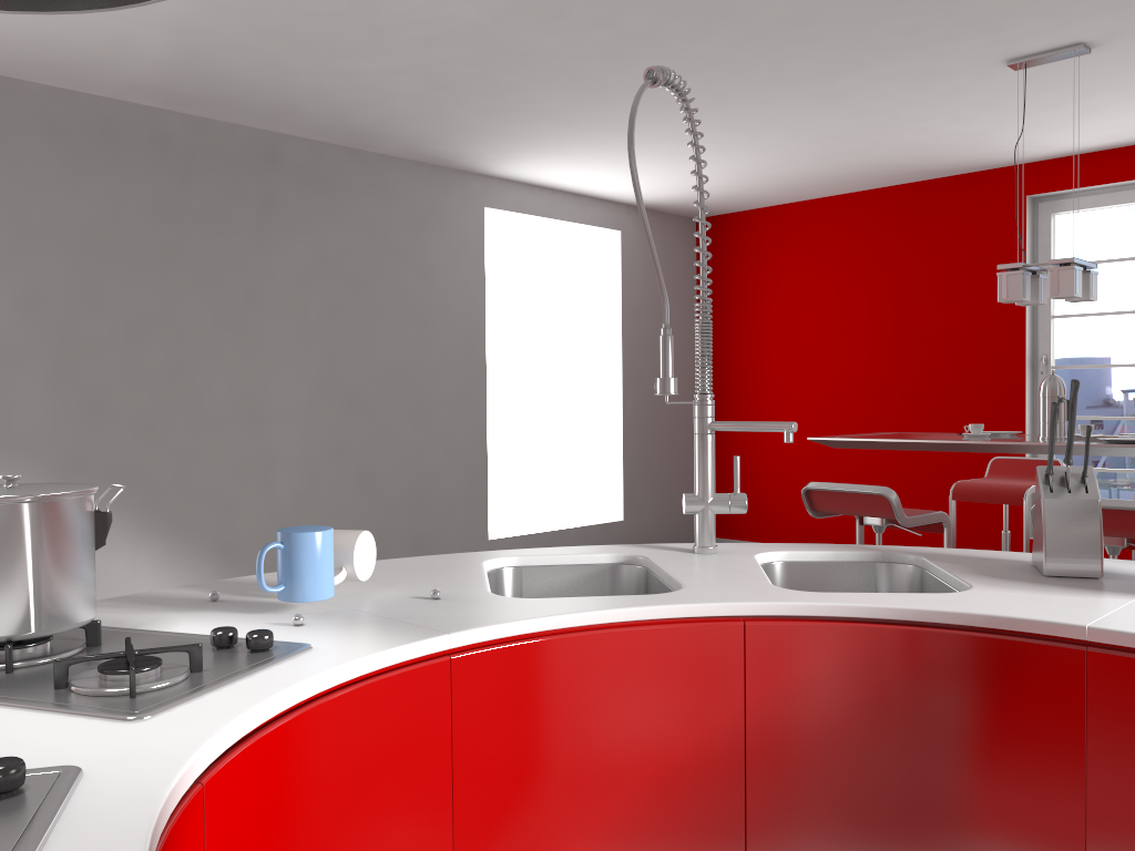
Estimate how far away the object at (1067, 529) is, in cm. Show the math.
Endpoints: (1071, 466), (1067, 577)
Actual span ≈ 19.0 cm
Span in pixels = √((1071 - 1067)² + (577 - 466)²) = 111 px
Focal length ≈ 980 px
Depth = focal length · actual span / span in pixels = 980 · 19.0 / 111 = 167.7 cm
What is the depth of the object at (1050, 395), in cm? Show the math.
Endpoints: (1050, 372), (1046, 441)
Actual span ≈ 28.4 cm
Span in pixels = √((1050 - 1046)² + (441 - 372)²) = 69 px
Depth = focal length · actual span / span in pixels = 980 · 28.4 / 69 = 403.4 cm
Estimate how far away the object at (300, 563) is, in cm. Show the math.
Endpoints: (256, 563), (333, 563)
Actual span ≈ 11.1 cm
Span in pixels = 333 - 256 = 77 px
Depth = focal length · actual span / span in pixels = 980 · 11.1 / 77 = 141.3 cm
